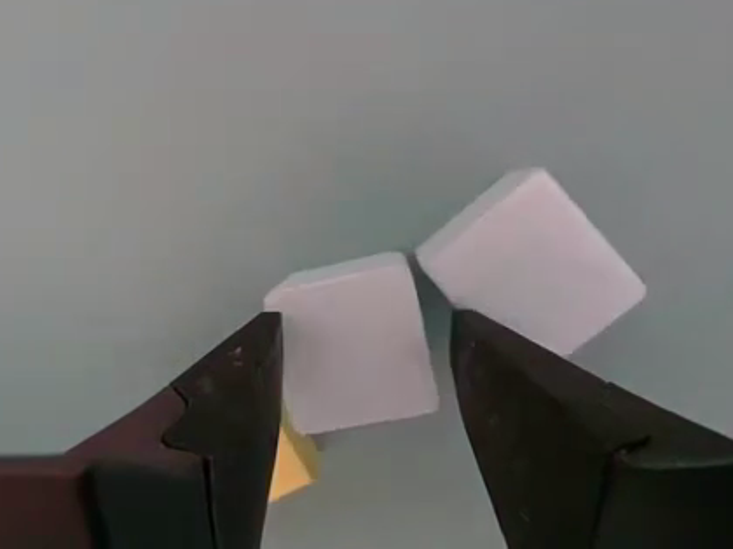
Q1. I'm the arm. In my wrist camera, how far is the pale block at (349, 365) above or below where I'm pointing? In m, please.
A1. 0.006 m down

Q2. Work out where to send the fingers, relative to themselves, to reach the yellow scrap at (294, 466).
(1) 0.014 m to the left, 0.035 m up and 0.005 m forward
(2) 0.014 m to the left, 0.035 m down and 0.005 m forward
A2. (2) 0.014 m to the left, 0.035 m down and 0.005 m forward

